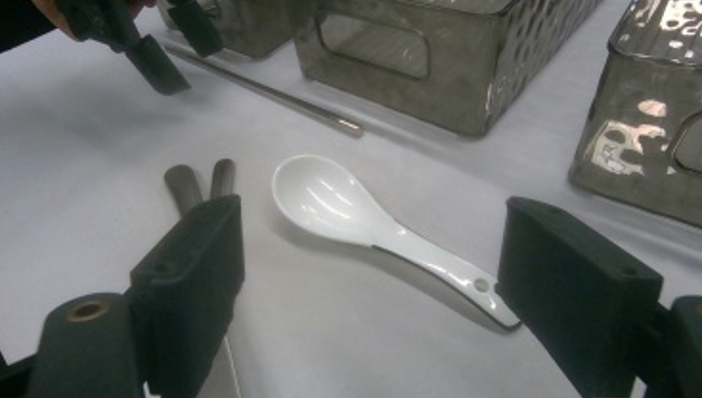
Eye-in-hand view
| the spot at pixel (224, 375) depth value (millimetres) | 166 |
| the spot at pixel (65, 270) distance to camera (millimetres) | 221 |
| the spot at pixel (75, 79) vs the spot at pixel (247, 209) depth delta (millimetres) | 127 |
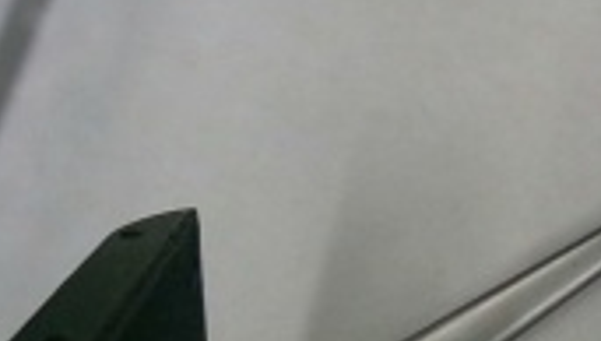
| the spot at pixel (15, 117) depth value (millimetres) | 166 |
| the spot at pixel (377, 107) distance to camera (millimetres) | 159 |
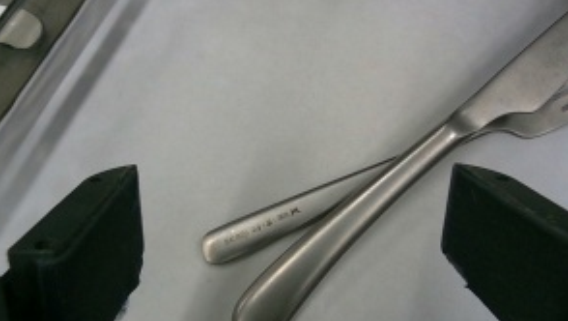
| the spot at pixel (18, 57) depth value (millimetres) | 153 |
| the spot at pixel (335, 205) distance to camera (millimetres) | 162 |
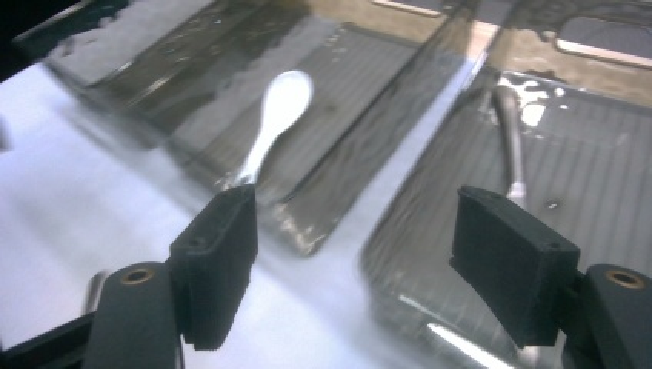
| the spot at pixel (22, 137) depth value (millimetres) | 352 |
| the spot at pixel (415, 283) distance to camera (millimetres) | 213 |
